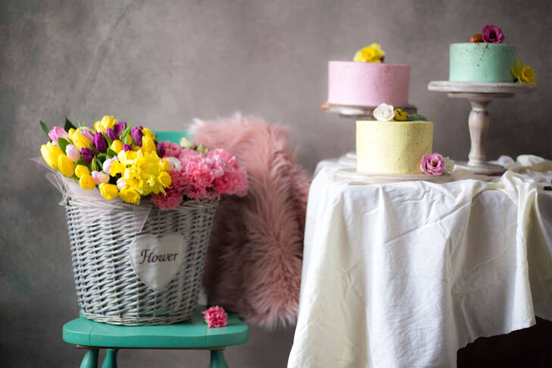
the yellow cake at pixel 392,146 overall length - 15 cm
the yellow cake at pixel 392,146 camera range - 168 cm
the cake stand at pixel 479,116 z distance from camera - 193 cm
